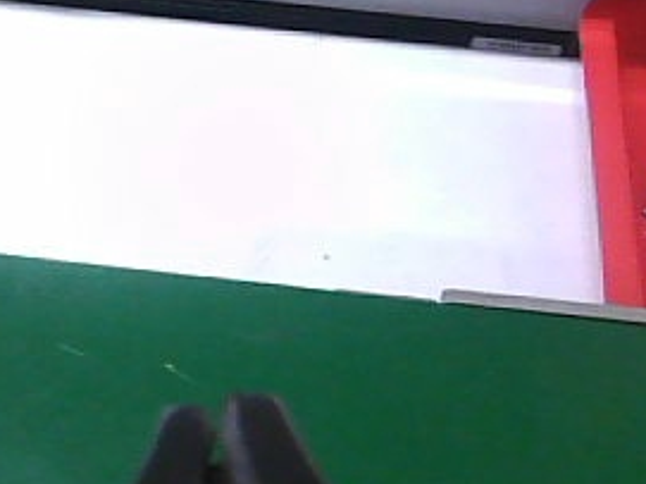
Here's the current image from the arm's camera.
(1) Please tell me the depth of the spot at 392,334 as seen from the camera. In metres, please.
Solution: ~0.352 m
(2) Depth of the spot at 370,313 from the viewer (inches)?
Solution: ~14.0 in
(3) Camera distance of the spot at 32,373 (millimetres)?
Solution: ~333 mm
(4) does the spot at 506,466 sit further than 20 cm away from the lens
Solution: yes
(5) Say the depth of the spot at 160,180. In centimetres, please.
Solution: ~46.3 cm
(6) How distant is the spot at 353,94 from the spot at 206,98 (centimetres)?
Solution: ~6.3 cm
